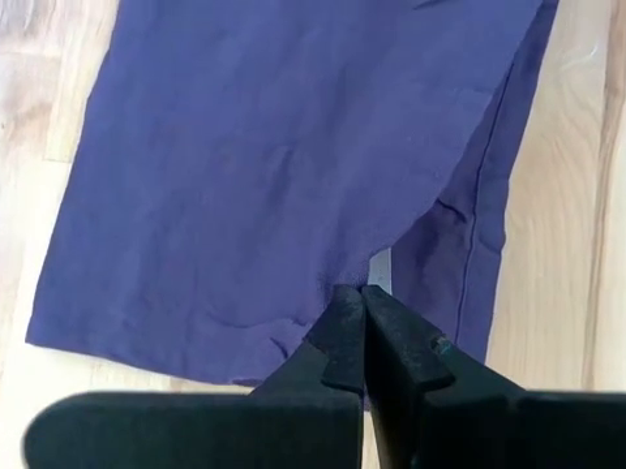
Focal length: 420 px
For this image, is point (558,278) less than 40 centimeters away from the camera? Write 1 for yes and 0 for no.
1
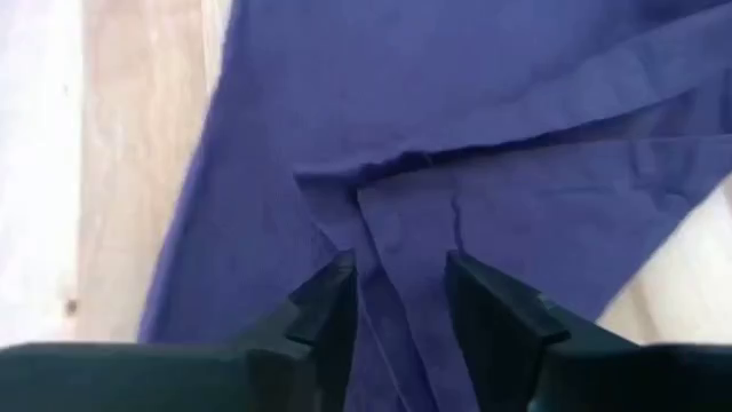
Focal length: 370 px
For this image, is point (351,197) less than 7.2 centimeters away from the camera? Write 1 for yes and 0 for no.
0
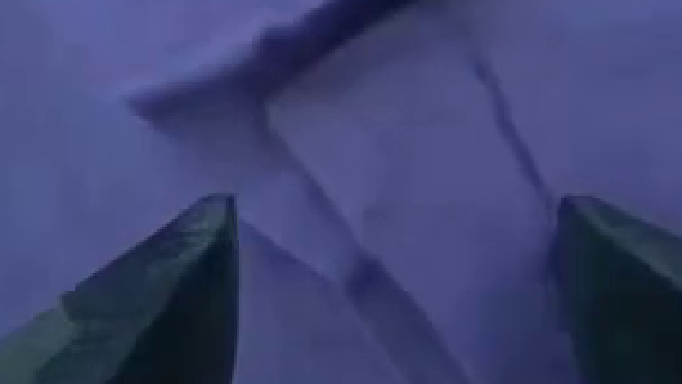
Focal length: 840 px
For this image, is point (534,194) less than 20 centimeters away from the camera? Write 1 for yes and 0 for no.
1
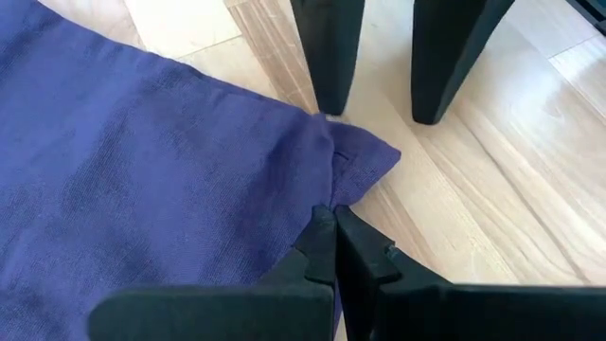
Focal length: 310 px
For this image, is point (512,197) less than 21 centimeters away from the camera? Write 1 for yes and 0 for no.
1
